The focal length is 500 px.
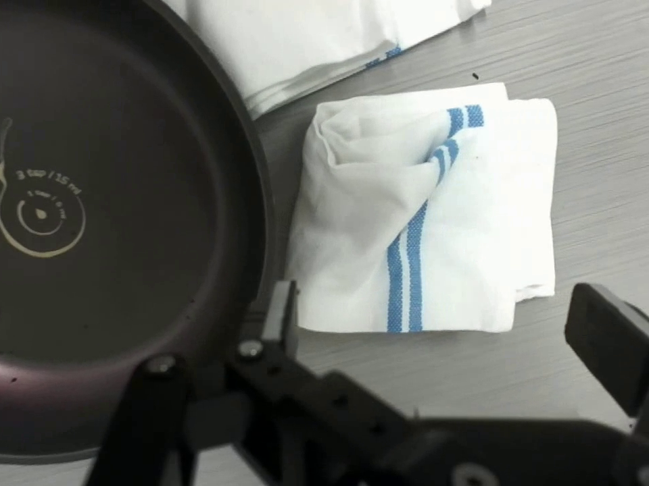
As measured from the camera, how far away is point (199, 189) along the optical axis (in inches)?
13.19

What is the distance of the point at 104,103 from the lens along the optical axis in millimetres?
318

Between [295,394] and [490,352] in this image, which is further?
[490,352]

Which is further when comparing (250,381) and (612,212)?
(612,212)

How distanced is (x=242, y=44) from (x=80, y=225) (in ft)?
0.540

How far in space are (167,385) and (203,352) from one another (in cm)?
24.8

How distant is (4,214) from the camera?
33.5 centimetres

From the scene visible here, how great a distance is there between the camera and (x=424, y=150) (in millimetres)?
296

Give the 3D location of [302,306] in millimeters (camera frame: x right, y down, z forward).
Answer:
(-15, 43, 337)

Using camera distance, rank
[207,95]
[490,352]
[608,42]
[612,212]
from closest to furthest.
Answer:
[207,95] < [608,42] < [612,212] < [490,352]

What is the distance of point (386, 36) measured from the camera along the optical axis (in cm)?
29.7

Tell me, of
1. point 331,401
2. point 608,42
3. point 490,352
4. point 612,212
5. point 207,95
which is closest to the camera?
point 331,401

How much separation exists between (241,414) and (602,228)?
330 mm

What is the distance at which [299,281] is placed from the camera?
1.094 ft

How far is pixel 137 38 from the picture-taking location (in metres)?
0.296

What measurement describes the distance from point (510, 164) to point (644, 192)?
0.357 ft

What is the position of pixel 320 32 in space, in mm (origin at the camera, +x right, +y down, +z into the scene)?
(-2, -124, 293)

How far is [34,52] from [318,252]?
21.3 cm

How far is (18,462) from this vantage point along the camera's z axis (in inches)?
12.79

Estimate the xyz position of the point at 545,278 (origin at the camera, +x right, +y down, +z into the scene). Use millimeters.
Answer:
(160, 26, 355)

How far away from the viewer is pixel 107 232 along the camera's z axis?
0.341 metres

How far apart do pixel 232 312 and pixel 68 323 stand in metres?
0.123

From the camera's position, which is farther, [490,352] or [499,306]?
[490,352]
